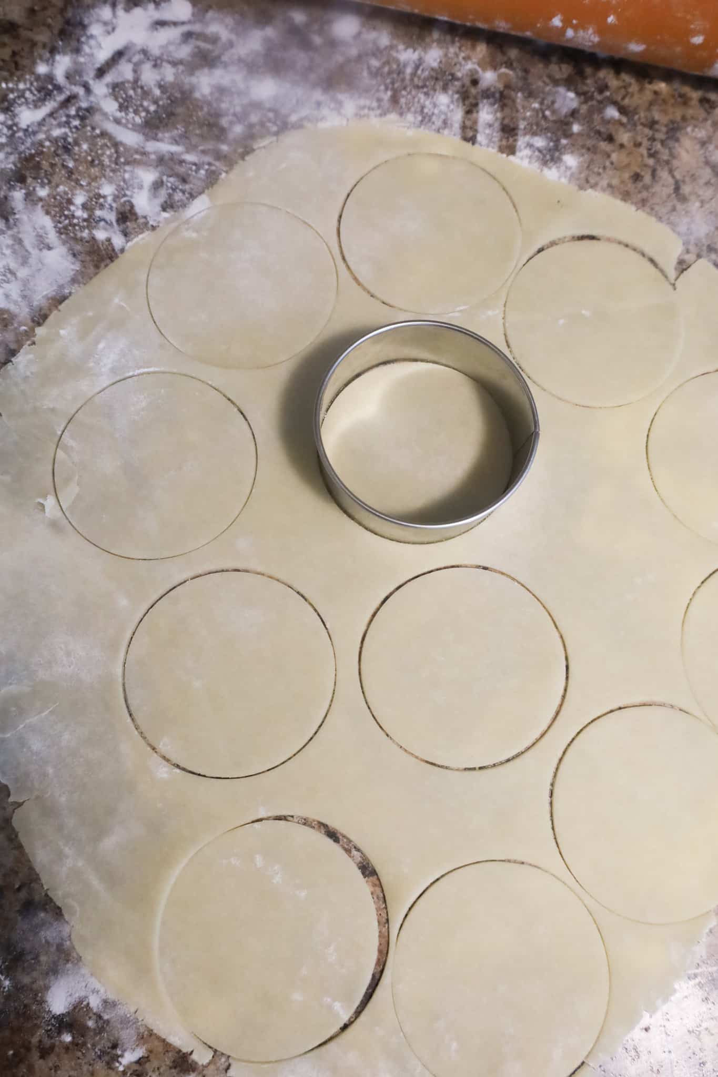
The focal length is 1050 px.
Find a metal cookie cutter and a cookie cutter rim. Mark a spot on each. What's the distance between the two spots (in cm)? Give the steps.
Metal cookie cutter: pixel (448, 355), depth ≈ 41.3 cm
Cookie cutter rim: pixel (376, 515), depth ≈ 37.9 cm
Offset in the image plane ≈ 7.0 cm
Depth offset = 41.3 − 37.9 = 3.4 cm
Total distance = √(offset in the image plane² + depth offset²) = √(7.0² + 3.4²) = 7.8 cm
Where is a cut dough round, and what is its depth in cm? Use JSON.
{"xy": [267, 940], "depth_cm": 37.1}
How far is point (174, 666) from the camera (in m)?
0.391
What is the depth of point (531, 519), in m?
0.408
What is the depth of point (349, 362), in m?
0.404
